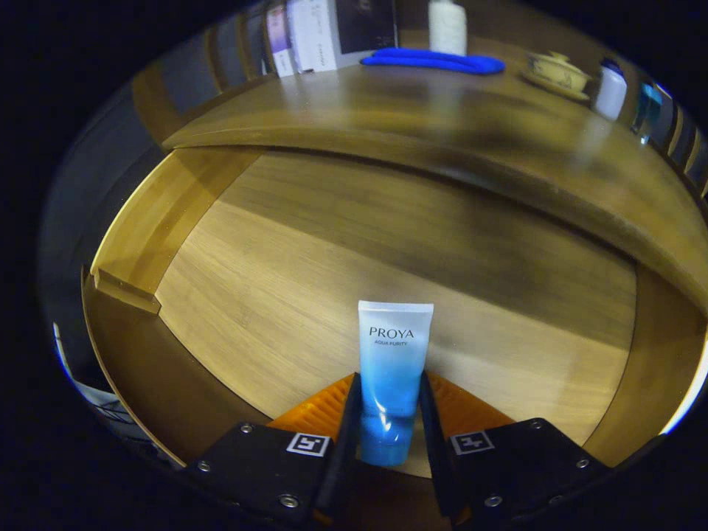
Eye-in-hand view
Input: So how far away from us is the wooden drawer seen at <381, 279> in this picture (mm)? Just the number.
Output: 173
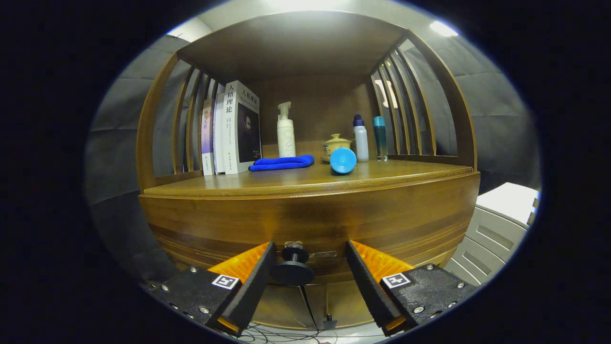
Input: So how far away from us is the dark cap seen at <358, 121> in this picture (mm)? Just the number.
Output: 360
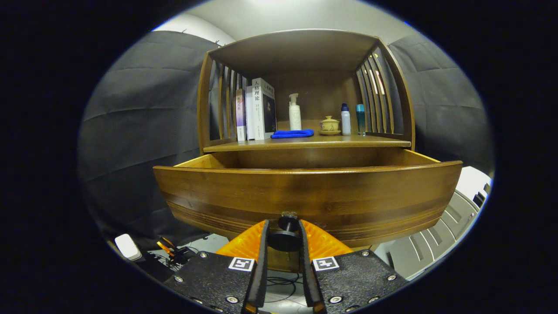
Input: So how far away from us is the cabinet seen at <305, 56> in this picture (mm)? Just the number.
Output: 395
